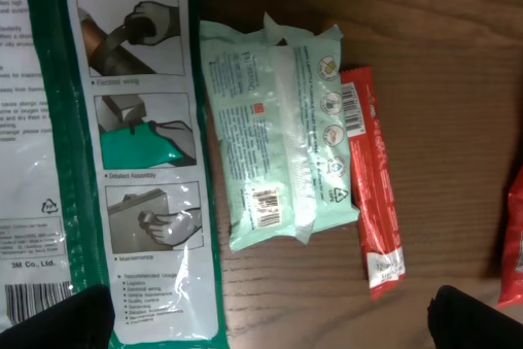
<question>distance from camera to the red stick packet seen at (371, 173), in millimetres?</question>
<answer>about 213 millimetres</answer>
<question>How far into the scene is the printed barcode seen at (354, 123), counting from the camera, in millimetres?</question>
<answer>about 203 millimetres</answer>
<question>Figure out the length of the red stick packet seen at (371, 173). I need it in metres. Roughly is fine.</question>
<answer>about 0.15 metres</answer>
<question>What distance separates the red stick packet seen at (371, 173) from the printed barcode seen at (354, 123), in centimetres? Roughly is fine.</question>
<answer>about 3 centimetres</answer>
